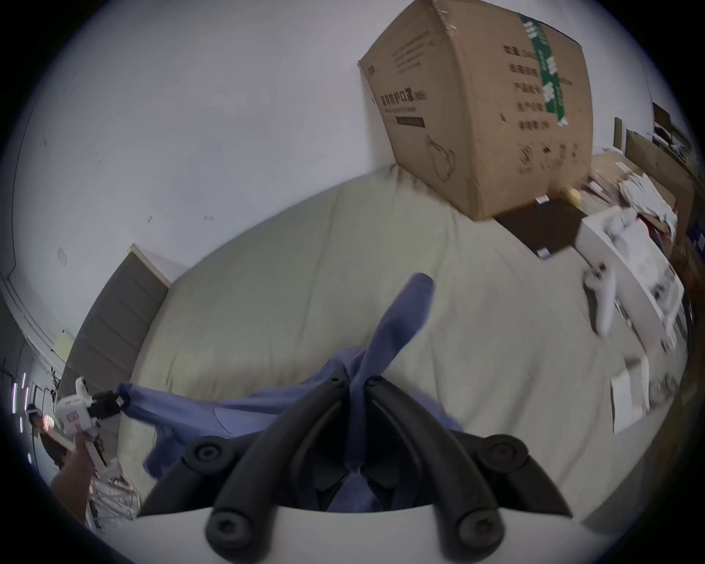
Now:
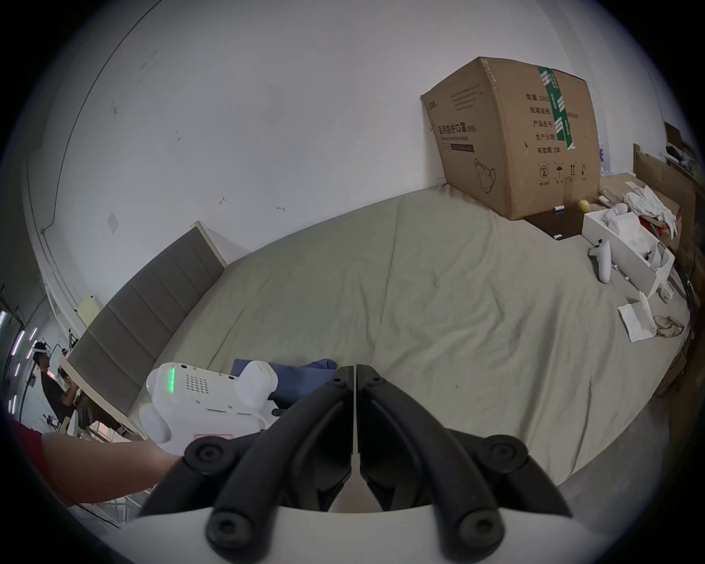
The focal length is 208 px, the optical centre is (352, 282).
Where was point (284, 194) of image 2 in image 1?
[210, 200]
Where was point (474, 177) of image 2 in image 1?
[427, 160]
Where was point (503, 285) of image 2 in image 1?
[453, 355]
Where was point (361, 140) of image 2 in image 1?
[287, 124]
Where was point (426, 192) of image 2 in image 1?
[370, 179]
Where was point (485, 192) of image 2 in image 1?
[442, 180]
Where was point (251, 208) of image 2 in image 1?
[180, 221]
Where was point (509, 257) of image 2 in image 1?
[470, 297]
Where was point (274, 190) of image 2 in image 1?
[199, 198]
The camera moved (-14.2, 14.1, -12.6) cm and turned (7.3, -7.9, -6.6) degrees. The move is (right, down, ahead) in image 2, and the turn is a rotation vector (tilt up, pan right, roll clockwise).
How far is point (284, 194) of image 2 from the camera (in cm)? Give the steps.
In image 1: (210, 200)
Lens distortion: too large to triangulate
Depth ≈ 105.4 cm
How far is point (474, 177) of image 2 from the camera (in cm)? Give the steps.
In image 1: (427, 160)
Lens distortion: too large to triangulate
Depth ≈ 64.9 cm
